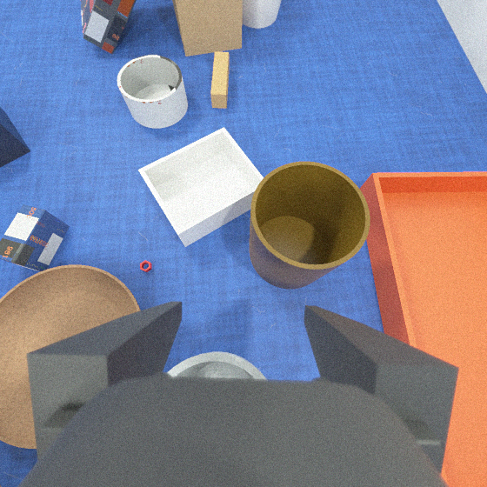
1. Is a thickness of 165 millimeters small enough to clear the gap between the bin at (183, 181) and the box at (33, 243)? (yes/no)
No
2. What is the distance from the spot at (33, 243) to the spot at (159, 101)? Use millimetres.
185
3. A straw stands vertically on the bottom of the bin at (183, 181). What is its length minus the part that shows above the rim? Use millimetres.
31
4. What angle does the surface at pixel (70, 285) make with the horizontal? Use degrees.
30
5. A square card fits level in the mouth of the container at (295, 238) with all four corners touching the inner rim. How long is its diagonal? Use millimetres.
77
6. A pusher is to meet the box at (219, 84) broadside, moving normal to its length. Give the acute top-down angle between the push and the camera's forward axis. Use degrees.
88
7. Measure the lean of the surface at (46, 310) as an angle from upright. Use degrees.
89
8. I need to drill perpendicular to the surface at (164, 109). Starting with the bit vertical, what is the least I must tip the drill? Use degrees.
90
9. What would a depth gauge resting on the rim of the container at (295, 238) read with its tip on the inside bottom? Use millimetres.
83
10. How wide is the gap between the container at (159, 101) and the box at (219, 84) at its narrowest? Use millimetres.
30
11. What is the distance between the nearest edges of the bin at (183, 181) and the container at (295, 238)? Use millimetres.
18
